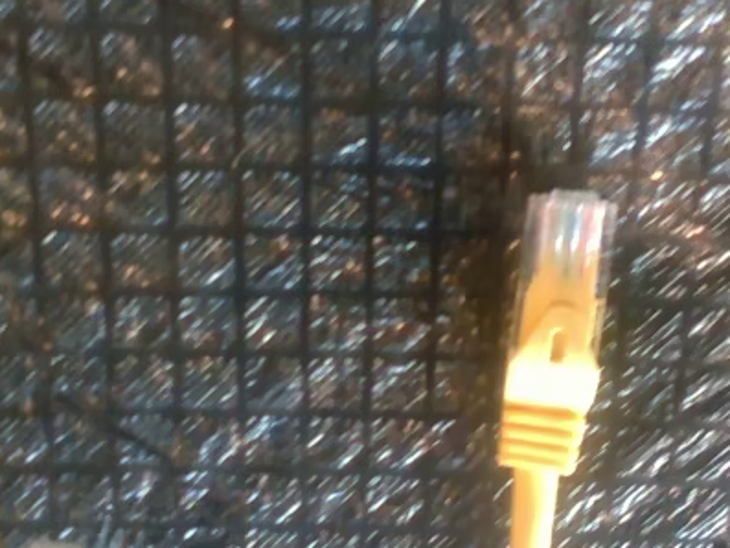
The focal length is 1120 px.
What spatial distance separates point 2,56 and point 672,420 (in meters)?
0.10

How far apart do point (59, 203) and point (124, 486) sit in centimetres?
4.3

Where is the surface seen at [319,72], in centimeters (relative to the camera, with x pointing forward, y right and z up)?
(14.6, -0.6, 2.6)

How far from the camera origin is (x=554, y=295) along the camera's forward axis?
0.14 m

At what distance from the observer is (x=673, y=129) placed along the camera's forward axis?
5.79 inches

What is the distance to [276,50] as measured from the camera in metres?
0.14

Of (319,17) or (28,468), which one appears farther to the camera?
(28,468)

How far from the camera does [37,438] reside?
0.533ft

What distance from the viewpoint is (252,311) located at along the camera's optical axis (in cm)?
15.6

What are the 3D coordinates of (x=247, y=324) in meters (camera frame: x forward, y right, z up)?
(0.157, -0.016, -0.007)

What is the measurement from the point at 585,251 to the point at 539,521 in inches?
1.55

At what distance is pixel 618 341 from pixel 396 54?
51 millimetres

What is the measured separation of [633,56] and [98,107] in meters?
0.07

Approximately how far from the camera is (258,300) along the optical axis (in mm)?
156

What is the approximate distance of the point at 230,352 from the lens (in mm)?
158

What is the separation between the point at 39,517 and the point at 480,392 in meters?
0.07

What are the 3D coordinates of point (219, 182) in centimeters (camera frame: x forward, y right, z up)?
(15.1, -1.9, 1.2)

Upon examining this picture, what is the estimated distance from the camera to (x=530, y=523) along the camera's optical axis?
0.16 meters

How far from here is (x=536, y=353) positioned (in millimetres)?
142
